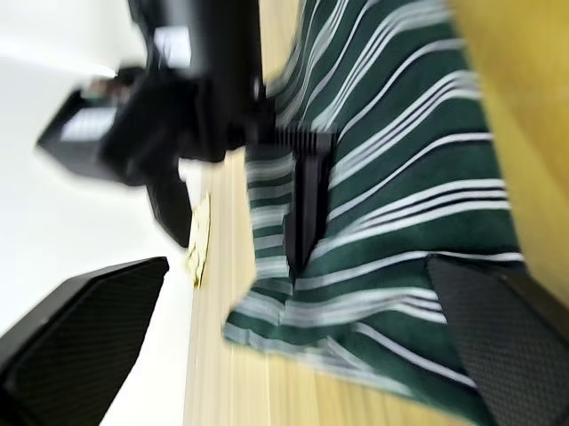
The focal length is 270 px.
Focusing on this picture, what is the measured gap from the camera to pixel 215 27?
13.2 cm

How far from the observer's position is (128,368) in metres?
0.072

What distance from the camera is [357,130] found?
0.151 metres

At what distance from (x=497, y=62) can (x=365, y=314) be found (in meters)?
0.119

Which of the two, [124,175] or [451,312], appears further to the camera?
[124,175]

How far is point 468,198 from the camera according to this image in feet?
0.323

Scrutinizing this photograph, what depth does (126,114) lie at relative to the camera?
0.389ft

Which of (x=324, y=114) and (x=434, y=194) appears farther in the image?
(x=324, y=114)

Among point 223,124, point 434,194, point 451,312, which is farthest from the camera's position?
point 223,124

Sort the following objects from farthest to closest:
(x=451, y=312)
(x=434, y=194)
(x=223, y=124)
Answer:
(x=223, y=124), (x=434, y=194), (x=451, y=312)

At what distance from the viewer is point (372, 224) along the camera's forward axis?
13.3 centimetres

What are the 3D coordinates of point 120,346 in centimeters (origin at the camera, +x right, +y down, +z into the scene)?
(-4.3, 2.9, 6.9)

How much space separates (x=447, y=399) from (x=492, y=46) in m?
0.136

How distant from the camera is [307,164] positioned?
16.5cm

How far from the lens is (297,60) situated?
23.5 centimetres

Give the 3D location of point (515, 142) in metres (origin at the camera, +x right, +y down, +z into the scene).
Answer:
(0.081, -0.032, 0.095)

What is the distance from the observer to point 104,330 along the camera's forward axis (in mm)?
63

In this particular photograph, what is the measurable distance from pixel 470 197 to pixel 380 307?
0.060 metres

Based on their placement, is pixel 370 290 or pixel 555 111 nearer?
pixel 555 111

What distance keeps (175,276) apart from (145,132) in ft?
2.120

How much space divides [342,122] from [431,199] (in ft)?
0.262

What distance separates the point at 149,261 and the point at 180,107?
9.1 centimetres

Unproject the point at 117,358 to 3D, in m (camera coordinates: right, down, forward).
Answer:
(-0.043, 0.032, 0.068)
